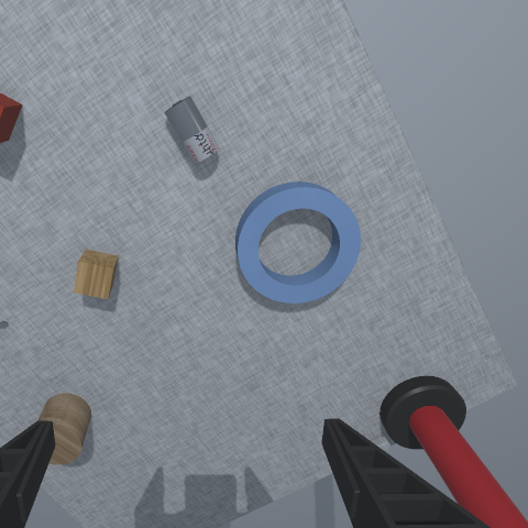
the block @ (96, 274) horizontal side vs hand: Left
distance, fingertips to the cylinder: 37.1 cm
the roll of tape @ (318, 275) left-right relation to gripper: Right
